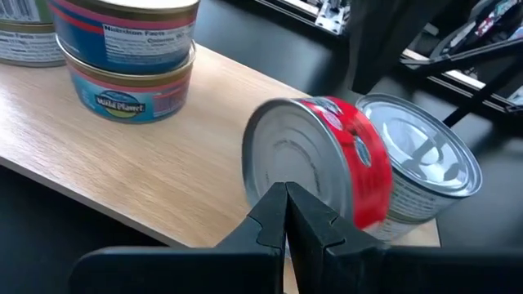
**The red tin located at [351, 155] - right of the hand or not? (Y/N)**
Y

